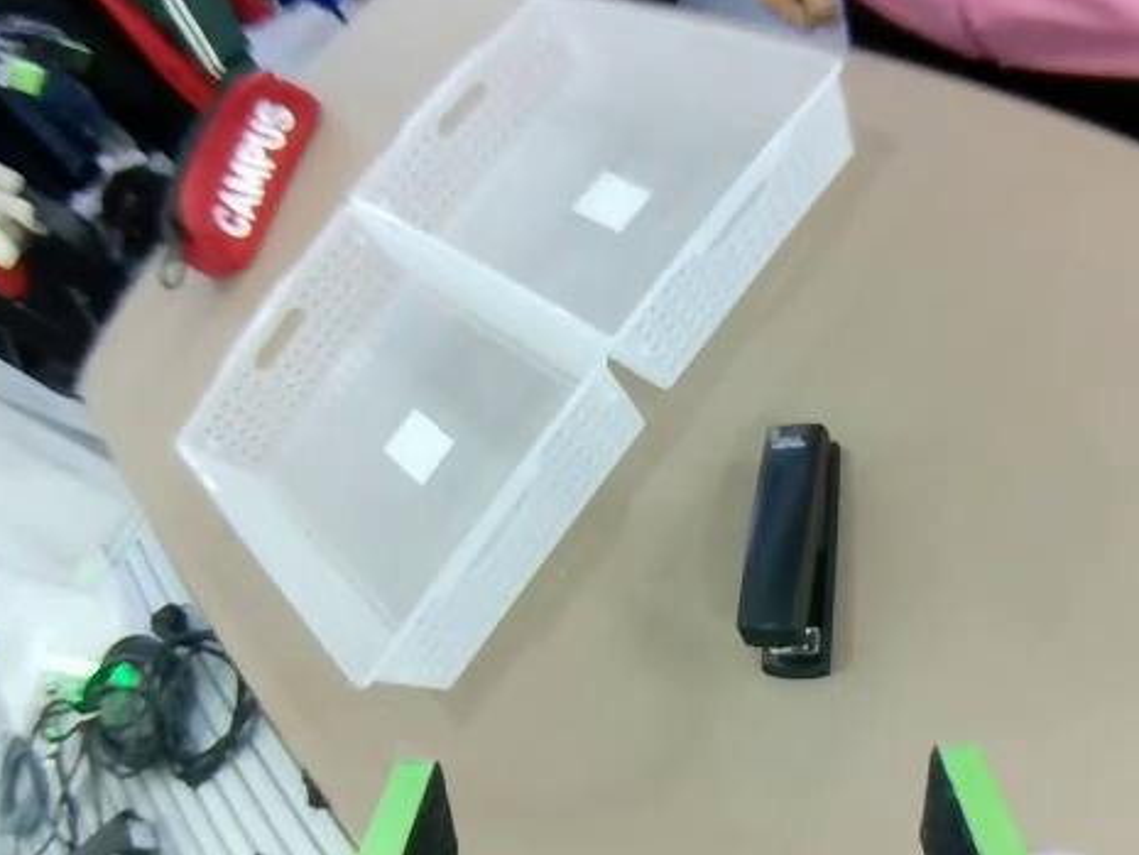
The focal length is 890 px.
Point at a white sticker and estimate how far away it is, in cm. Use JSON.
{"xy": [611, 199], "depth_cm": 57.3}
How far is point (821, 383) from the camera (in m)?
0.466
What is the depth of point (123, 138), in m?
1.492
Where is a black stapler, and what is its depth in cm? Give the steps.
Position in the image: (789, 554)
Opposite edges: (783, 677), (794, 425)
Apparent size = sqrt((794 - 783)^2 + (677 - 425)^2) = 252 px
True size ≈ 11.9 cm
Distance = focal length * true size / apparent size = 890 * 11.9 / 252 = 42.0 cm
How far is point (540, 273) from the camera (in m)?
0.577
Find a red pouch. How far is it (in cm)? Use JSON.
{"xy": [236, 172], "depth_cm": 72.9}
